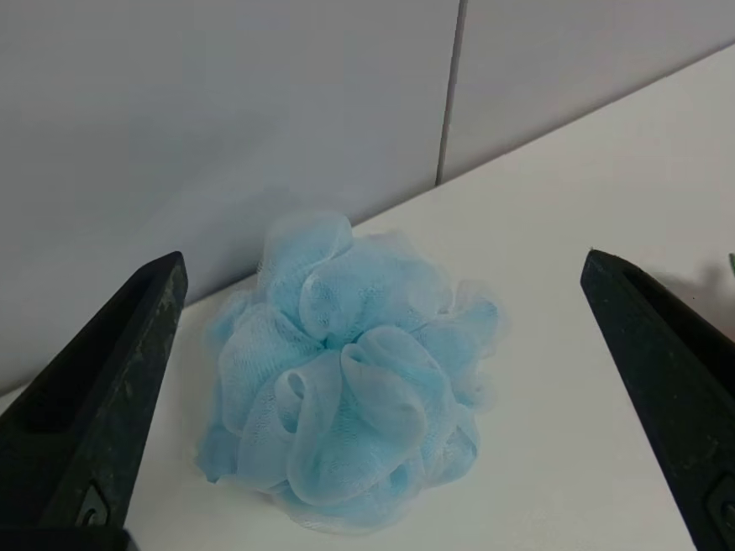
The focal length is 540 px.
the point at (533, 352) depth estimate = 325 mm
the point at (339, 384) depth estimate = 219 mm
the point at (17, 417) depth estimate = 74 mm
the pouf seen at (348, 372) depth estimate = 217 mm
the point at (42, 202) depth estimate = 210 mm
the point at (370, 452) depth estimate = 219 mm
